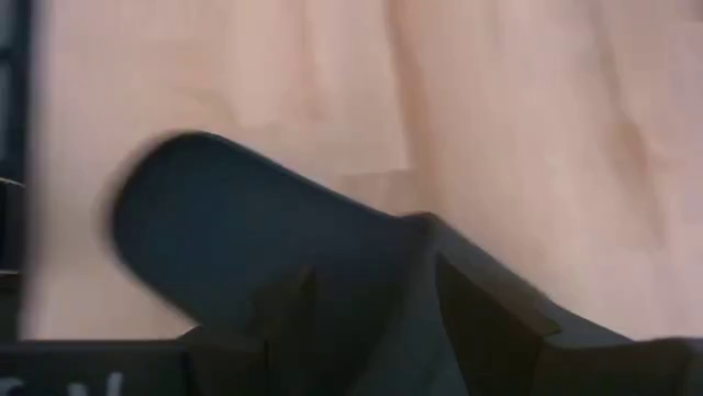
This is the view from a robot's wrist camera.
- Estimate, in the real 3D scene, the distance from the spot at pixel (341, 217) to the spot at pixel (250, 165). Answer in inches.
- 1.9 in
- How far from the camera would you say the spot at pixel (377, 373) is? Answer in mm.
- 152 mm
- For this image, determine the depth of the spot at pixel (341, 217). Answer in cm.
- 16.6 cm
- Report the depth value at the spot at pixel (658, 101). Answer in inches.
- 8.4 in
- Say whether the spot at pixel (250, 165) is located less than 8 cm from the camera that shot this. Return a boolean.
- false
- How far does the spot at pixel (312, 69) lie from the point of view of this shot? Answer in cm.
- 20.6 cm
